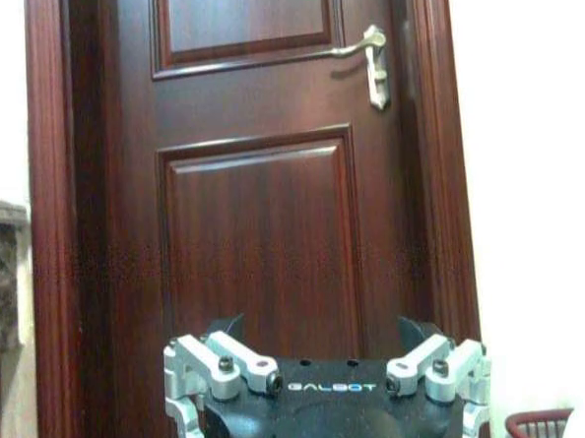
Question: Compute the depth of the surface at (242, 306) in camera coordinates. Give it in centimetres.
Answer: 73.5 centimetres

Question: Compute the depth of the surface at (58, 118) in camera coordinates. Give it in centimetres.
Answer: 64.4 centimetres

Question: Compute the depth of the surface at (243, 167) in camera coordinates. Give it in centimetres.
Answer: 74.5 centimetres

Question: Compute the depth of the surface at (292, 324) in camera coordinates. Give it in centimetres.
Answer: 72.9 centimetres

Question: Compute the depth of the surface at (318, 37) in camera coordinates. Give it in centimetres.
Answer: 74.5 centimetres

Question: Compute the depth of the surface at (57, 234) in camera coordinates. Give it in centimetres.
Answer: 63.4 centimetres

